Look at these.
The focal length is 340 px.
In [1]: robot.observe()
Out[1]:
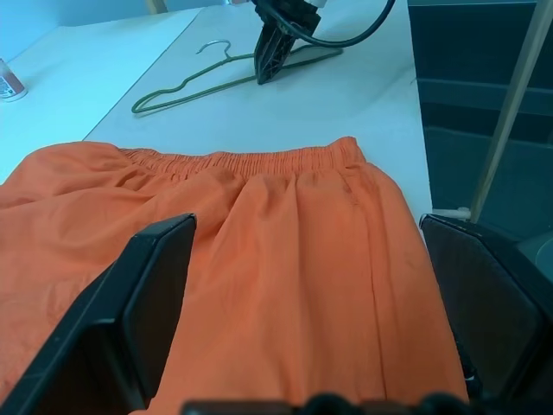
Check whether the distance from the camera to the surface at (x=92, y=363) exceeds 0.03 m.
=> yes
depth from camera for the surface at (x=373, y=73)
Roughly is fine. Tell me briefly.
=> Its depth is about 0.40 m.
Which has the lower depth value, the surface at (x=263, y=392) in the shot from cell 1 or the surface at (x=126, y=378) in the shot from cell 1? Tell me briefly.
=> The surface at (x=126, y=378) in the shot from cell 1 is closer.
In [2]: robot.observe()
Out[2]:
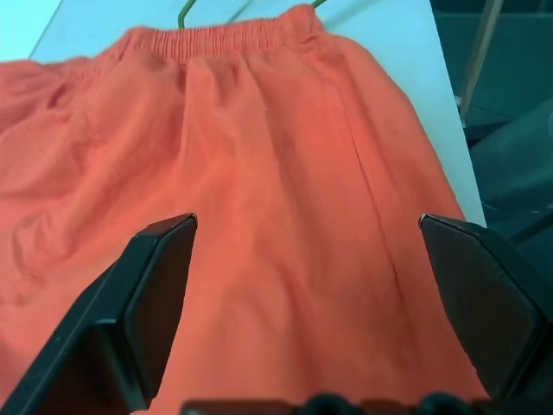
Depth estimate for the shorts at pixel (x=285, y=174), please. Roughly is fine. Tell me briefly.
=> The depth is 0.18 m.
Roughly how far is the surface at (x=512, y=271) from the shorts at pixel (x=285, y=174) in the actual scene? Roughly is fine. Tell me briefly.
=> Estimated: 0.12 m.
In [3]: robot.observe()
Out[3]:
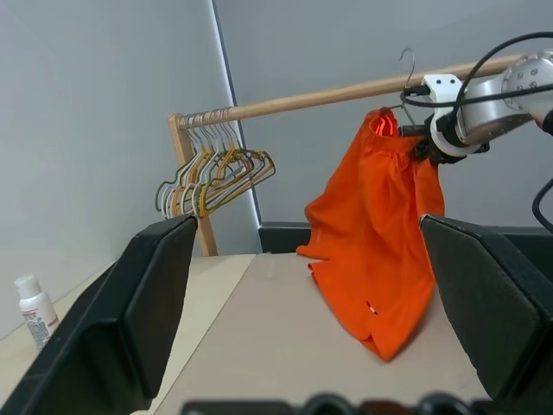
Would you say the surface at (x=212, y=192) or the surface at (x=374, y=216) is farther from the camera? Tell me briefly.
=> Probably the surface at (x=212, y=192).
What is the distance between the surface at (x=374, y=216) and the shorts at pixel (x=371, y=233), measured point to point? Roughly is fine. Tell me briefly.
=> 0.06 m
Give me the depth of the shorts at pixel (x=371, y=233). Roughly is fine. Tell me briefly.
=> The camera is 0.61 m from the shorts at pixel (x=371, y=233).
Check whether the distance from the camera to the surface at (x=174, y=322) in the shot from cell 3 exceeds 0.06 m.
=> yes
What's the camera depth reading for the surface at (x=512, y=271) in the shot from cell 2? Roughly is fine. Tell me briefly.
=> Looks like 0.07 m.
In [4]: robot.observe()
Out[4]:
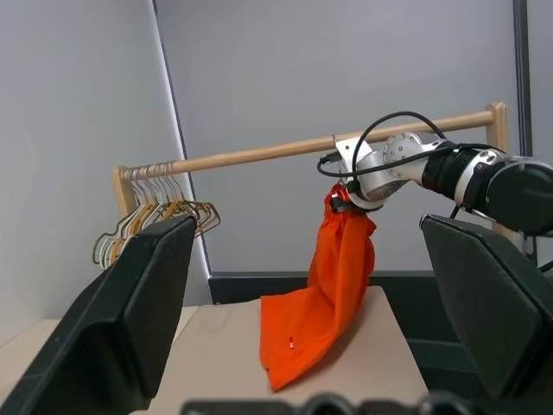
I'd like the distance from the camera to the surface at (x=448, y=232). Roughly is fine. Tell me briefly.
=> Maybe 0.09 m.
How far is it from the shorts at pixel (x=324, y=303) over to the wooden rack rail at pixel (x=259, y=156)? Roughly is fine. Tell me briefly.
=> Roughly 0.32 m in a straight line.
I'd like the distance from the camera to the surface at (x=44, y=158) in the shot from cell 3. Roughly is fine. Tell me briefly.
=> 0.72 m, roughly.
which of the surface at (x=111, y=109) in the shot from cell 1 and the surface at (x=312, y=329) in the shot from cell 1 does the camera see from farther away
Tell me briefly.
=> The surface at (x=111, y=109) in the shot from cell 1, by depth.
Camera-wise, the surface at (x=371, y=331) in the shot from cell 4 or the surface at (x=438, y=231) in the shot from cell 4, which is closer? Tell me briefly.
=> The surface at (x=438, y=231) in the shot from cell 4.
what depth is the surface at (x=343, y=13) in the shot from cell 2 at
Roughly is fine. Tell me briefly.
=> Its depth is about 0.26 m.
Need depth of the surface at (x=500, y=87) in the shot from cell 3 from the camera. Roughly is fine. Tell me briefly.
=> It's roughly 0.36 m from the lens.
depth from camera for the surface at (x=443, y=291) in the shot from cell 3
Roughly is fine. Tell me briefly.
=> 0.09 m or so.
